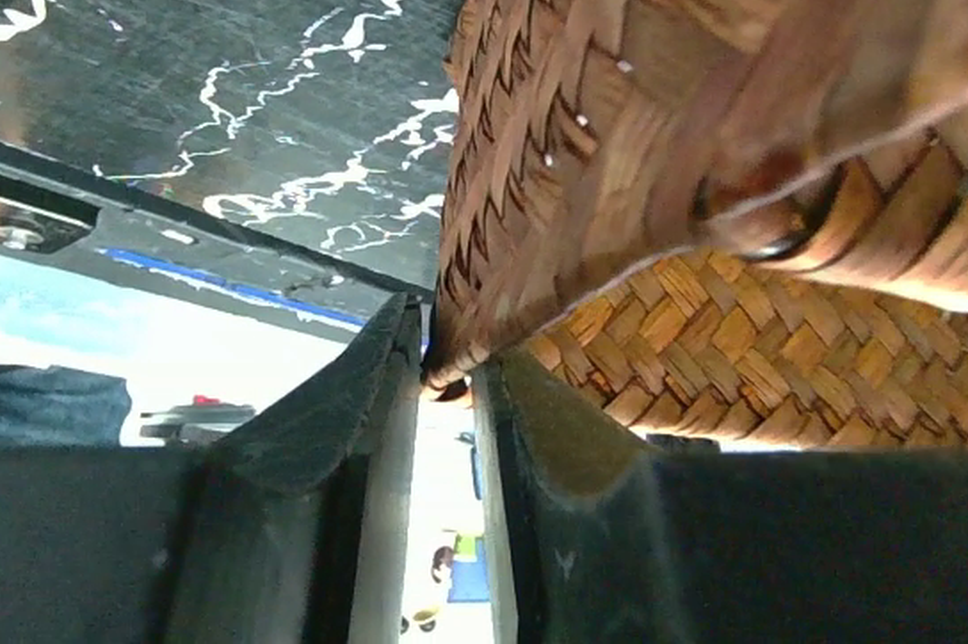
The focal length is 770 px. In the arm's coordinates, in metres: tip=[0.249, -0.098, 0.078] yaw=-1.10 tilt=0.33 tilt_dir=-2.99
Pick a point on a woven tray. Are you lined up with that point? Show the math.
Woven tray: at (726, 351)
Where the gripper would land: (470, 76)
Gap right in the picture ~ 0.064 m
Gap up in the picture ~ -0.029 m
Picture right, in the arm's axes = (cos(yaw), sin(yaw)) = (cos(-1.10), sin(-1.10)) = (0.454, -0.891)
Picture up, in the arm's axes = (-sin(yaw), cos(yaw)) = (0.891, 0.454)
Move = gap right * picture right + gap up * picture up = 0.064 * (0.454, -0.891) + (-0.029) * (0.891, 0.454) = (0.003, -0.070) m
New position = tip + move = (0.249, -0.098) + (0.003, -0.070) = (0.252, -0.168) m
Distance to move = sqrt(0.003**2 + (-0.070)**2) = 0.070 m
Lined up (within 0.02 m)? 0.070 >= 0.02, so no
